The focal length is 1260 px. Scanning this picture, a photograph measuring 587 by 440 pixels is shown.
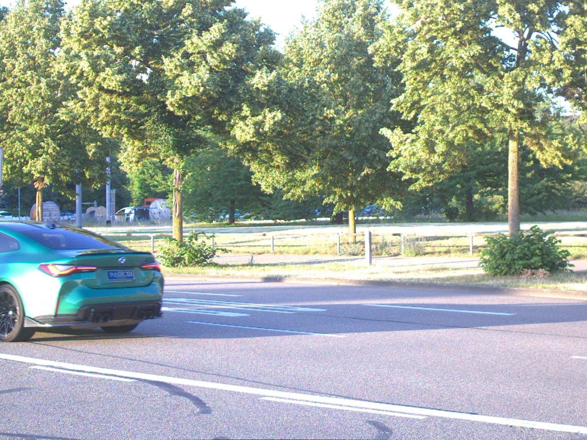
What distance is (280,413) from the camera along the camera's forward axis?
959cm

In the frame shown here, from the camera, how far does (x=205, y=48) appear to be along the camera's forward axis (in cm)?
3208

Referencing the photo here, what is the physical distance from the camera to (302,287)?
25977 mm

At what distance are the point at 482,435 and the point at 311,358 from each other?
183 inches

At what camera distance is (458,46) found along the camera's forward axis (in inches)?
1016

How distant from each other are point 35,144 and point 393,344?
102 ft

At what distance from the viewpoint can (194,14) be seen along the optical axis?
3234 centimetres

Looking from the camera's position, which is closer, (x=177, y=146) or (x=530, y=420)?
(x=530, y=420)

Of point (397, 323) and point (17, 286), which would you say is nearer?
point (17, 286)

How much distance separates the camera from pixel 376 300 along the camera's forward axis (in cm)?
2215

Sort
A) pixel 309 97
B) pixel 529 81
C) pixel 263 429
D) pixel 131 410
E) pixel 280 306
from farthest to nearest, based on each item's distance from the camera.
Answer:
pixel 309 97 > pixel 529 81 > pixel 280 306 > pixel 131 410 > pixel 263 429

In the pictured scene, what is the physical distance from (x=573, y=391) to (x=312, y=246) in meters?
31.0

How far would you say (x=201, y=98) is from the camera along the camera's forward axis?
31935 mm

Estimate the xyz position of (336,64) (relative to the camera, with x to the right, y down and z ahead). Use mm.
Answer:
(1346, -4804, 39002)

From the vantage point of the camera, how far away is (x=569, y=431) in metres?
8.96

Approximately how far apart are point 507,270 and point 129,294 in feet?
47.2

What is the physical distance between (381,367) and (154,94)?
21.2 meters

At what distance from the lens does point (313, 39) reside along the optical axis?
3892 cm

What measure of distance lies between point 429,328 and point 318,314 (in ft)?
8.76

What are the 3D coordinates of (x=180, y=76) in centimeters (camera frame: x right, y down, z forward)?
(-286, -362, 3176)

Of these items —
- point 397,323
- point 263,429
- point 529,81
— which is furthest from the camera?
point 529,81

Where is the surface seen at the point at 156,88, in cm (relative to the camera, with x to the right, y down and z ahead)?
(-354, -339, 3240)
